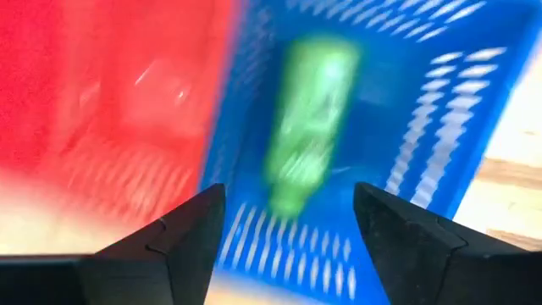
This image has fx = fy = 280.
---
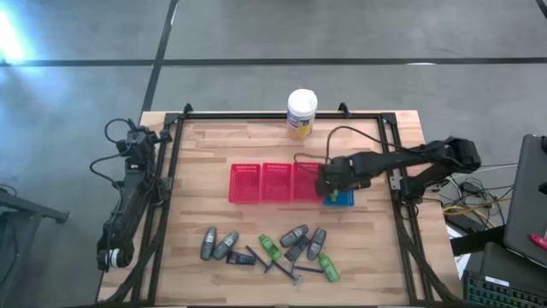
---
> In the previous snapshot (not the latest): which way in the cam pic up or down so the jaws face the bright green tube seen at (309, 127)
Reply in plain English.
Head up to aim at the bright green tube seen at (309, 127).
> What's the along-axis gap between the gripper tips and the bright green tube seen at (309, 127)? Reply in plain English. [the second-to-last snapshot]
Around 0.043 m forward.
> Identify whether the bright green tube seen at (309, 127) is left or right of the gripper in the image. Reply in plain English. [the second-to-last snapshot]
Going by the photo, right.
